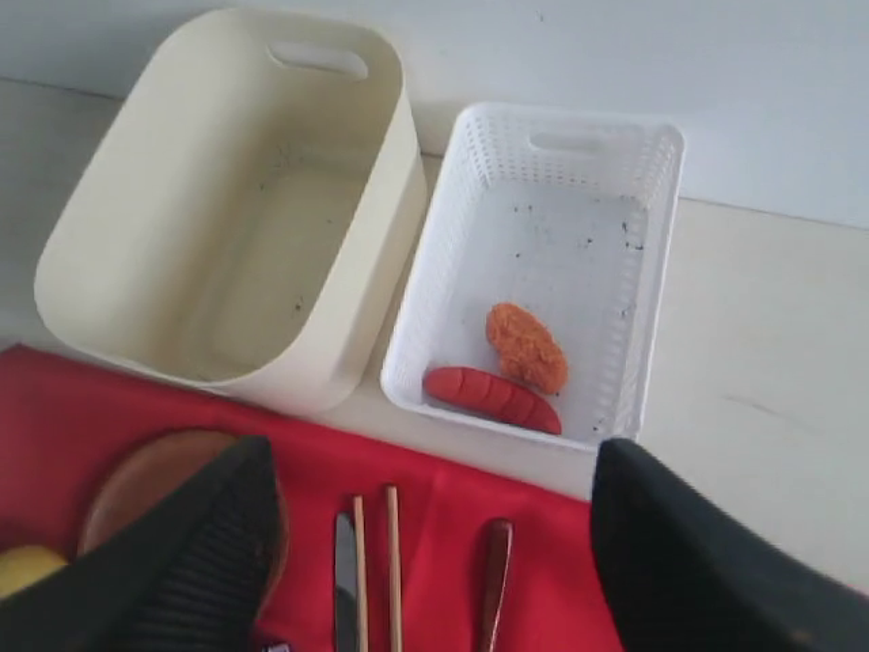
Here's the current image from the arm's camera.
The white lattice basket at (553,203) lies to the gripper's right.
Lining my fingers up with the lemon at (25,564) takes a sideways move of 26.1 cm left.
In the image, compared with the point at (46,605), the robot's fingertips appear higher.
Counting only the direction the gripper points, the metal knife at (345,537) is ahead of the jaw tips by 25.8 cm.
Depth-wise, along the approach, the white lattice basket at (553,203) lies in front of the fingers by 39.3 cm.
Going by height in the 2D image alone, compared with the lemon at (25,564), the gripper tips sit higher.
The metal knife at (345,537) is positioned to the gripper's left.
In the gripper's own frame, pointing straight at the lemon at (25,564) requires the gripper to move down.
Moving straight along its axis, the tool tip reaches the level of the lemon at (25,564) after 25.1 cm.
